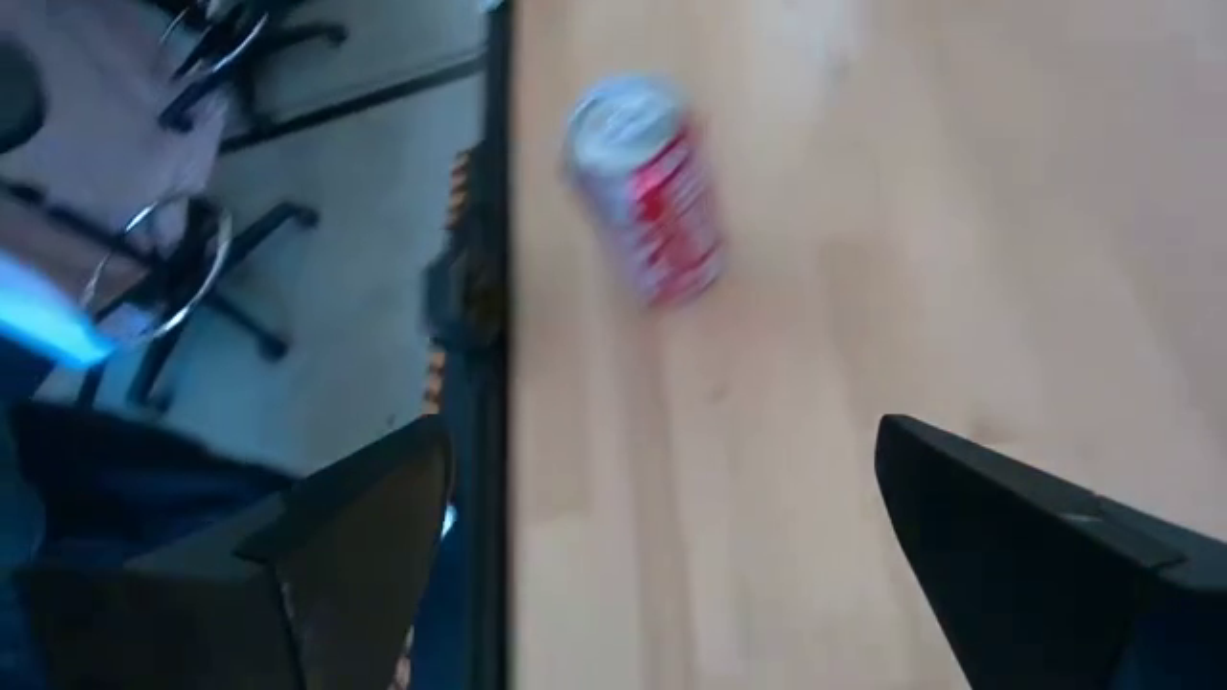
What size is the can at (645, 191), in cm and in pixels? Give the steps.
Actual size ≈ 12.4 cm
Opposite edges: (609, 82), (681, 300)
Size in pixels = √((681 - 609)² + (300 - 82)²) = 230 px
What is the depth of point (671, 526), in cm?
32.4
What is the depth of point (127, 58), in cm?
198.7
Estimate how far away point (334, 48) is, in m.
2.083
